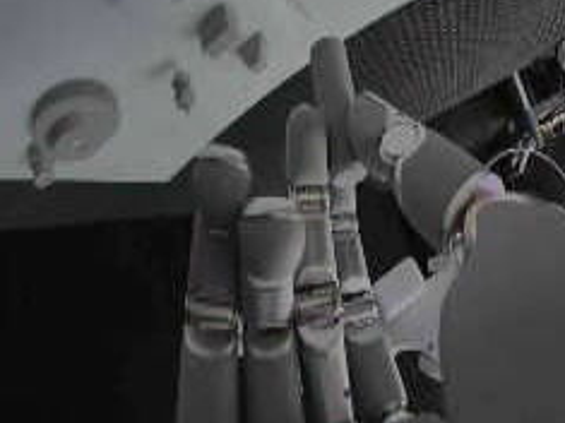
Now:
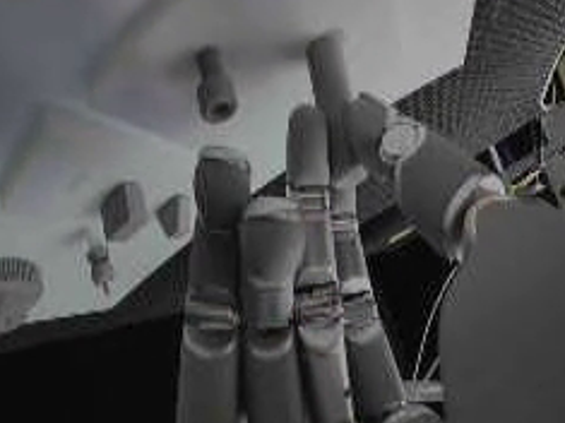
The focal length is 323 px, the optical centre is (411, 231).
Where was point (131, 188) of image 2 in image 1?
[229, 9]
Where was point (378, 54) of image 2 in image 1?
out of view
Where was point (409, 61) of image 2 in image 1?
out of view
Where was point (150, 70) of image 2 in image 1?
out of view
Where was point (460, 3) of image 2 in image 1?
out of view
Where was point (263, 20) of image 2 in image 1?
out of view
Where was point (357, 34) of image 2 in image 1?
out of view
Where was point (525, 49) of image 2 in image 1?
out of view
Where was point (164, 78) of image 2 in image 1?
out of view
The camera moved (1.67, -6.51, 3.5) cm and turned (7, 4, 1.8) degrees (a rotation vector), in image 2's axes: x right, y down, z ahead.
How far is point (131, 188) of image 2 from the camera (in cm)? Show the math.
In image 1: (229, 9)
Lens distortion: too large to triangulate
Depth by eye ≈ 12.1 cm
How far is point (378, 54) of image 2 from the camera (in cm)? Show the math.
In image 1: out of view, so can't triangulate
Depth by eye ≈ 17.0 cm
